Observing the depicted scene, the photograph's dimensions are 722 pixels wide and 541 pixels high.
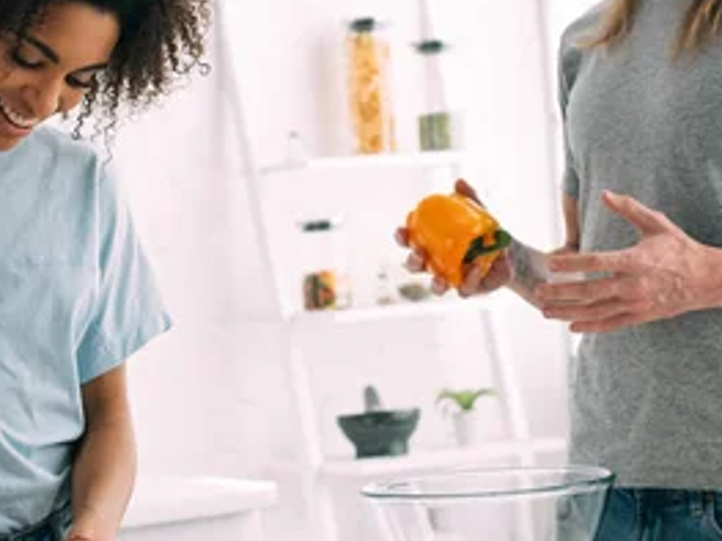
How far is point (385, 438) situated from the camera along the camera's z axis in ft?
13.5

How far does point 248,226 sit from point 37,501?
89.9 inches

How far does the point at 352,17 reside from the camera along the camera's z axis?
173 inches

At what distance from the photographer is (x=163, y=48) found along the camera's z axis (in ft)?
6.50

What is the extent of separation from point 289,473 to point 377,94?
0.86 meters

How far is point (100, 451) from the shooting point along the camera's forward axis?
6.56 ft

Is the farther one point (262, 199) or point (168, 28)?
point (262, 199)

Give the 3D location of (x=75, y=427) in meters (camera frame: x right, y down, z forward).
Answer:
(-0.30, 0.17, 2.01)

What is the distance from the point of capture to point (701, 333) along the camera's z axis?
2145mm

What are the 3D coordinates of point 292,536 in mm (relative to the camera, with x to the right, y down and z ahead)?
(-155, 597, 4279)

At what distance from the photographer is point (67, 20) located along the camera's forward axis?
1852 mm

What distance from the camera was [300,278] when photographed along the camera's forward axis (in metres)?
4.29

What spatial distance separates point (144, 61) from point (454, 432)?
8.23 ft

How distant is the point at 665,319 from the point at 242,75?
2.20m

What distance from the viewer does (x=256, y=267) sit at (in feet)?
13.9

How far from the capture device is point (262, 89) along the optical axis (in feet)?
14.0

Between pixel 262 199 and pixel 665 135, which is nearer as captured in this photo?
pixel 665 135

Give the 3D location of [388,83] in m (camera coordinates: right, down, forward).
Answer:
(0.06, -0.42, 4.28)

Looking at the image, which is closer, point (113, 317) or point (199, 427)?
point (113, 317)

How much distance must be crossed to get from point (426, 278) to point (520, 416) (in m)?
0.39

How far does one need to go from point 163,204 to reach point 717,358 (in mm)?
2155
